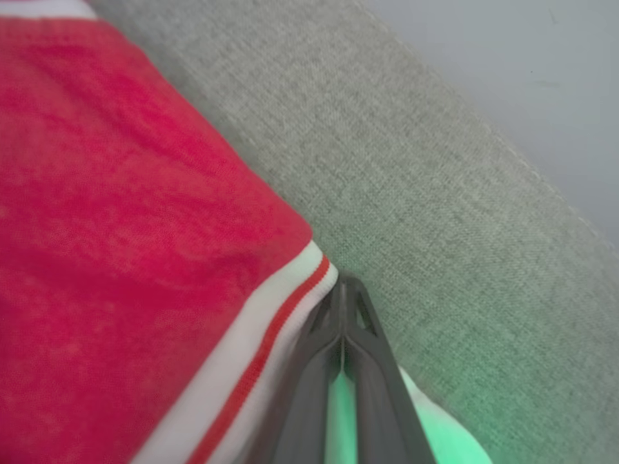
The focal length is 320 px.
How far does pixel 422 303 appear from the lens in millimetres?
101

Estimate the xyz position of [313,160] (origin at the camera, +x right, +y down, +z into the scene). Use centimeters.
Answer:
(0.2, -2.5, 11.2)

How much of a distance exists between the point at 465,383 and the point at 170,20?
6.24 inches

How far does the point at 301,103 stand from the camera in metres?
0.117

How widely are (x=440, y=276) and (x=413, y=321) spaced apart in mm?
18

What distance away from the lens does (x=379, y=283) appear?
0.102 metres

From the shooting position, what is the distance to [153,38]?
0.388 feet

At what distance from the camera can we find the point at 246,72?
118 millimetres

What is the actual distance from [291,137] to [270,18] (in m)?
0.049

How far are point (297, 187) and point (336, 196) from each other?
13 millimetres

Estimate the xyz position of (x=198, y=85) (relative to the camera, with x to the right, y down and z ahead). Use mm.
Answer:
(-37, -49, 115)

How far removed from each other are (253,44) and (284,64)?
1.3 centimetres

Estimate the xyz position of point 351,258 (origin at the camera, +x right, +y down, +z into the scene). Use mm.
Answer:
(14, 9, 103)

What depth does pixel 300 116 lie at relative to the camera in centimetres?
11.6

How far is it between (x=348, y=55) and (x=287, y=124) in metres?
0.038

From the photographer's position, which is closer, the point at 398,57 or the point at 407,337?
the point at 407,337

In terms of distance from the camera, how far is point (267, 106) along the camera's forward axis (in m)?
0.116

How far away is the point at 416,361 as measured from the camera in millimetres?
95

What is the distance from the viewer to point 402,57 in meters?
0.127
